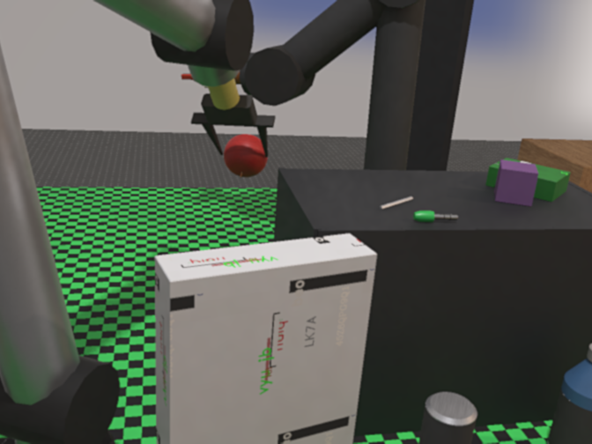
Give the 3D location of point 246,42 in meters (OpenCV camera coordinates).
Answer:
(-0.067, -0.241, 0.853)

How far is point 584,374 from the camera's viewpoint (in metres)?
0.74

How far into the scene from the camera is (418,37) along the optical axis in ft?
3.69

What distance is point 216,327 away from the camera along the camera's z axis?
552mm

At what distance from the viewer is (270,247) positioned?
1.956 ft

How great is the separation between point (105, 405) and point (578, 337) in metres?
0.59

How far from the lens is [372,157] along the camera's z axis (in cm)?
119.8

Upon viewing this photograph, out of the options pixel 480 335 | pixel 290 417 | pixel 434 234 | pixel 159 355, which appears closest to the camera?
pixel 159 355

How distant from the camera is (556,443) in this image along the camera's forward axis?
773 millimetres

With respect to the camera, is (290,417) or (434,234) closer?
(290,417)

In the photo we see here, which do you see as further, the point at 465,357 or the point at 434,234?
the point at 465,357

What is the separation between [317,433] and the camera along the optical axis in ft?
2.14

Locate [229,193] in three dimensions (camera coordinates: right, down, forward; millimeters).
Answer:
(-174, -75, 1657)

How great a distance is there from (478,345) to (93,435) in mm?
462

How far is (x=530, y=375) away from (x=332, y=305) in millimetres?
374

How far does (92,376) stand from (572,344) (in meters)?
0.59

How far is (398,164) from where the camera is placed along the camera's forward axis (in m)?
1.19
